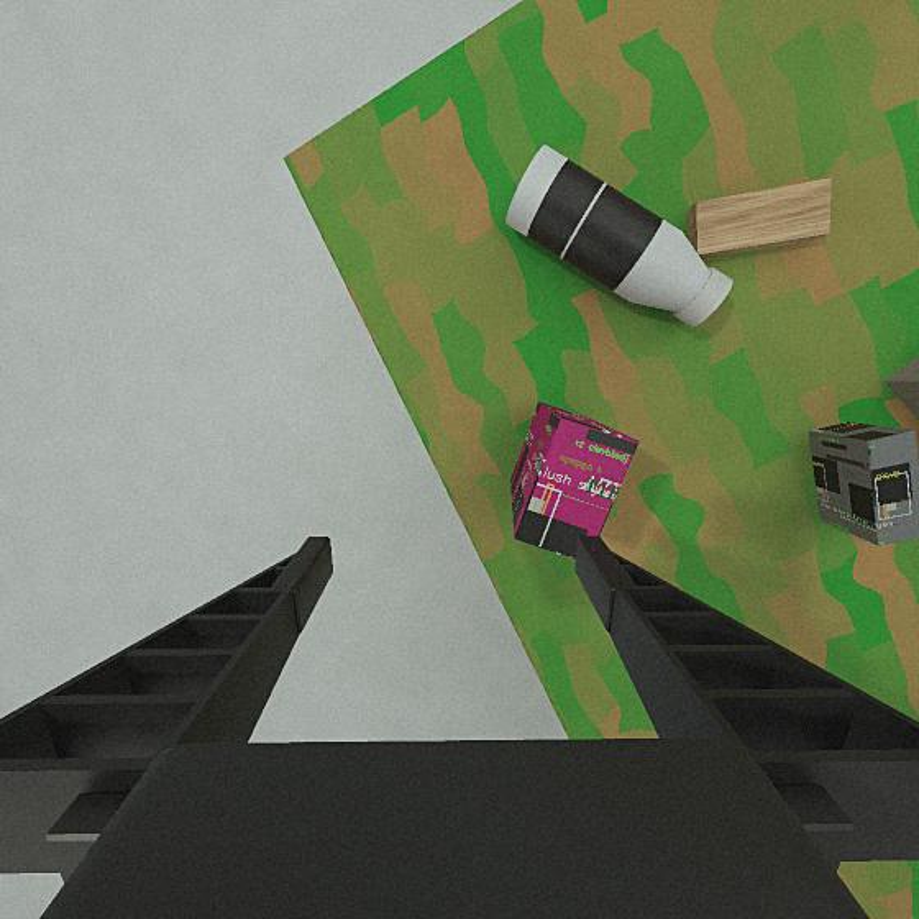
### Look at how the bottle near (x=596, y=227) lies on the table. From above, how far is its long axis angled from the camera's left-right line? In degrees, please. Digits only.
31

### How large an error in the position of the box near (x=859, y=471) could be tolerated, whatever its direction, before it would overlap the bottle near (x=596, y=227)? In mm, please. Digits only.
107

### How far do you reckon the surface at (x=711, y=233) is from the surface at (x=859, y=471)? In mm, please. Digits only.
161

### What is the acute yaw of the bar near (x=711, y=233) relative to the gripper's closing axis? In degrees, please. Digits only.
8

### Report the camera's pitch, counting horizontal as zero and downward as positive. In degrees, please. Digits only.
77

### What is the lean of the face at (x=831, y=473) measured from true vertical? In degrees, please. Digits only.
0

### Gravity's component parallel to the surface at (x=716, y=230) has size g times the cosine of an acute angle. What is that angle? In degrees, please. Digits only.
90

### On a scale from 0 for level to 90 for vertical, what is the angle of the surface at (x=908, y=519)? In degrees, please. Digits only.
0

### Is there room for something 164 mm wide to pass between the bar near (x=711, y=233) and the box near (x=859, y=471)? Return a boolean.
False

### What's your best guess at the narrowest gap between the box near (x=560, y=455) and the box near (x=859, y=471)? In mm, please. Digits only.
141

